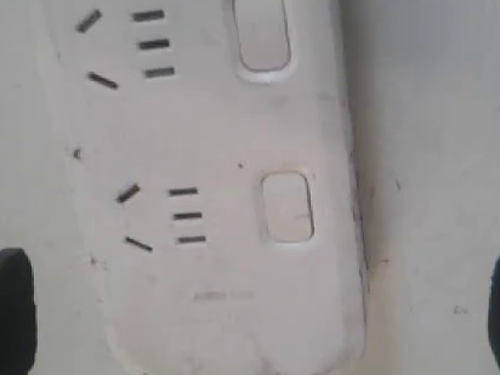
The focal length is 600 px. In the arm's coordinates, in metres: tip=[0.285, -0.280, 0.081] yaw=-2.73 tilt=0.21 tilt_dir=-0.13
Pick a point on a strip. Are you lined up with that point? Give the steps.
Strip: pixel (199, 148)
Where the gripper would land: (280, 243)
Gap right in the picture ≈ -0.018 m
Gap up in the picture ≈ 0.023 m
Picture right, in the arm's axes = (cos(yaw), sin(yaw)) = (cos(-2.73), sin(-2.73)) = (-0.916, -0.400)
Picture up, in the arm's axes = (-sin(yaw), cos(yaw)) = (0.400, -0.916)
Move = gap right × picture right + gap up × picture up = -0.018 × (-0.916, -0.400) + 0.023 × (0.400, -0.916) = (0.026, -0.014) m
Target = tip + move = (0.285, -0.280) + (0.026, -0.014) = (0.311, -0.294) m
Length of the move = √(0.026² + (-0.014)²) = 0.030 m
Lined up (within 0.02 m)? 0.030 ≥ 0.02, so no
